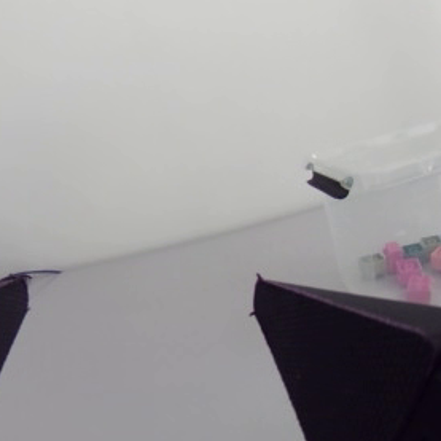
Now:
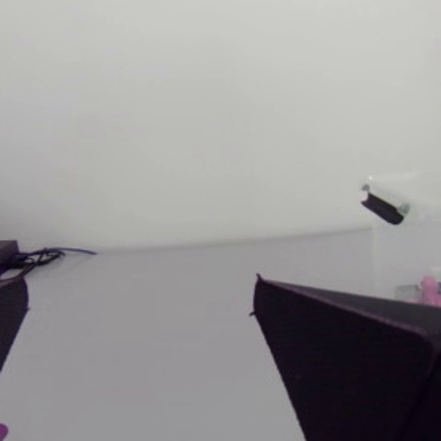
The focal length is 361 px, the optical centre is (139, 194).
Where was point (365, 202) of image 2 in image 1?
[311, 181]
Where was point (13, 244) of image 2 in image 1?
out of view
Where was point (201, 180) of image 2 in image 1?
[152, 183]
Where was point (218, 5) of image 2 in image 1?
[146, 7]
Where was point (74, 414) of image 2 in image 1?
[56, 433]
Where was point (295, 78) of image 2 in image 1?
[231, 68]
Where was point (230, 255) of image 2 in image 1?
[192, 252]
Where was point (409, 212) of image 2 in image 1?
[354, 185]
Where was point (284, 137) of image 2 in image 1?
[228, 128]
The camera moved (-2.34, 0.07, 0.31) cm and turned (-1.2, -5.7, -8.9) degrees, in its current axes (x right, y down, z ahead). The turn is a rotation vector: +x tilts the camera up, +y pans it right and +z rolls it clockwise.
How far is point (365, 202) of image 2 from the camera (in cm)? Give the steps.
In image 1: (311, 181)
Lens distortion: too large to triangulate
Estimated depth ≈ 35.7 cm
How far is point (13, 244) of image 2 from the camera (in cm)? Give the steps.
In image 1: out of view, so can't triangulate
Estimated depth ≈ 83.4 cm
